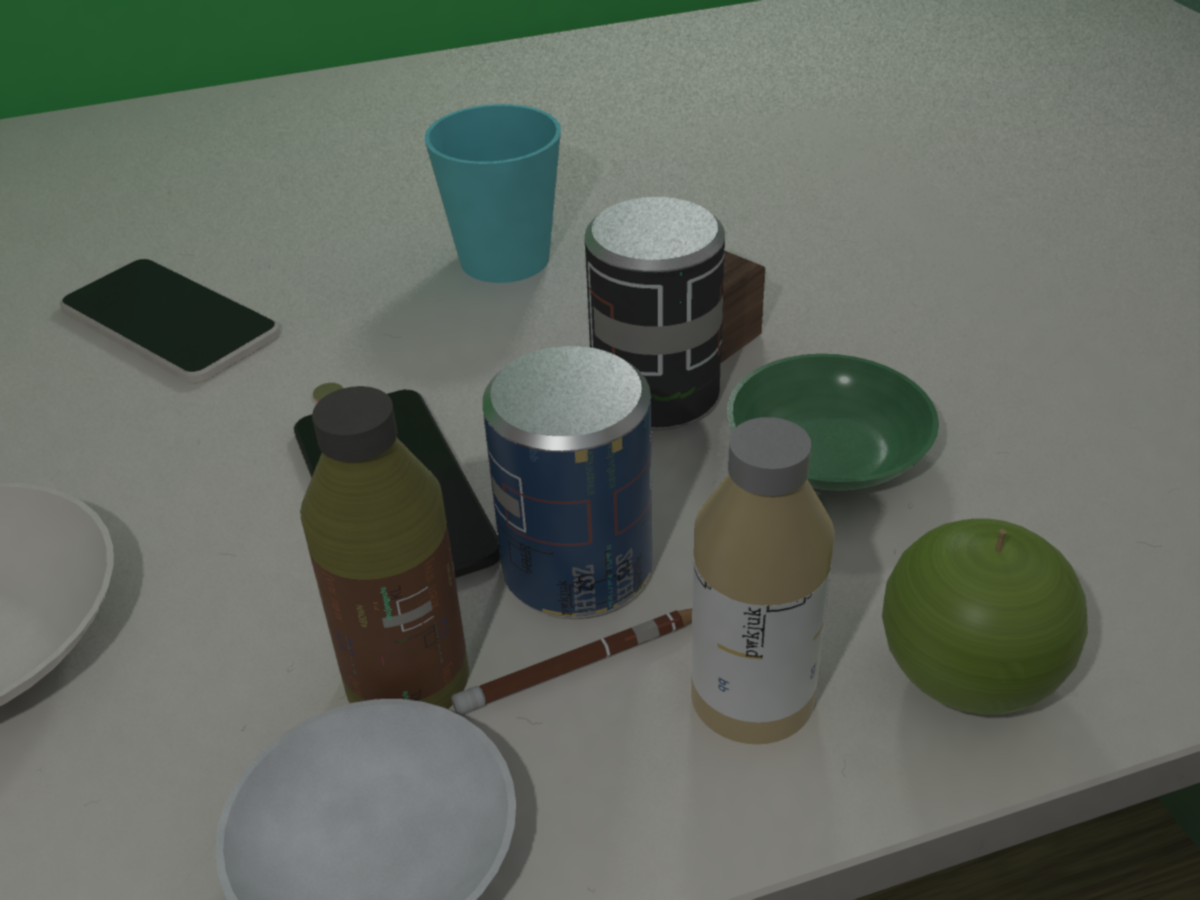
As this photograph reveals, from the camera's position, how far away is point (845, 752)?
517mm

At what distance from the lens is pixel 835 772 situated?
1.672ft

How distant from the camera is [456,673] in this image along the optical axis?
0.54 m

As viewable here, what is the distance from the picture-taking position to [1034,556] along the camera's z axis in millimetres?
497

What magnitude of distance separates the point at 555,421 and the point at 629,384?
0.04 meters

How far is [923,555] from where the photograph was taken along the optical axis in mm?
510

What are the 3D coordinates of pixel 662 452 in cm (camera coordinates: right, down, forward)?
(3.4, 0.1, 67.3)

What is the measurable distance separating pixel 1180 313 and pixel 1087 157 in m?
0.21

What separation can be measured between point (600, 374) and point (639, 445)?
0.125 ft

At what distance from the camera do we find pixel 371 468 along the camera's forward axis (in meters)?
0.46

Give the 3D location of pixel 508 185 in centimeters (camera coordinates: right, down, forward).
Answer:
(-5.7, -16.3, 75.9)

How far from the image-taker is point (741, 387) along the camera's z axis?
673 mm

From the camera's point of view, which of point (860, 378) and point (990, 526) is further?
point (860, 378)

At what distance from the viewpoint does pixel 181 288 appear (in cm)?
80.7

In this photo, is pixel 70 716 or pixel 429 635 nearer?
pixel 429 635

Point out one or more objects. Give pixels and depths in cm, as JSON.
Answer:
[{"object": "cup", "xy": [497, 193], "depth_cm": 76.2}, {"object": "phone", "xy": [170, 319], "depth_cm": 77.9}]

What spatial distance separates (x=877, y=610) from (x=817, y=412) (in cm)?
14.7
